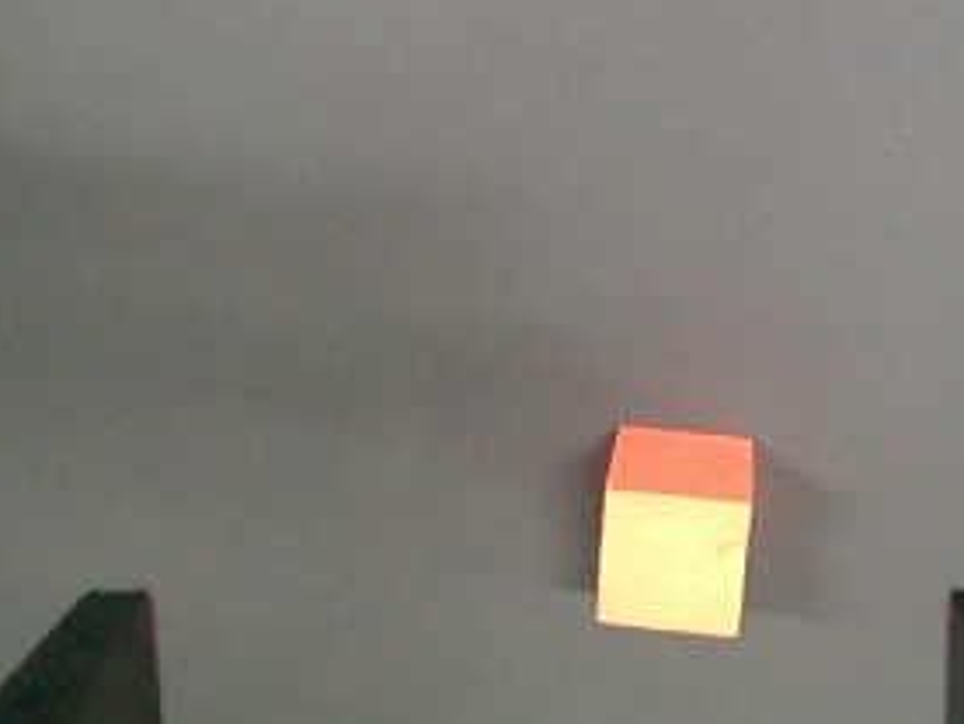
- In this gripper camera view, is the orange block at (680,485) narrow enough to fit between fingers that open to 3.8 centimeters? Yes or no?
= no
- Which horizontal direction should the orange block at (680,485) be moved so that it is in the centre of the image, not off to one side?
= left
